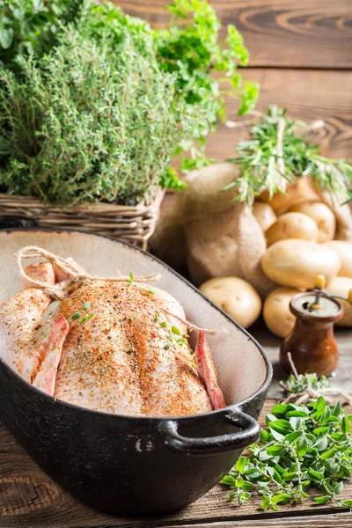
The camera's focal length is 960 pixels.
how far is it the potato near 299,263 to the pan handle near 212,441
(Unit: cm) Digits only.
51.8
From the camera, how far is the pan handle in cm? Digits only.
80.4
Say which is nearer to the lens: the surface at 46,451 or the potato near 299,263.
surface at 46,451
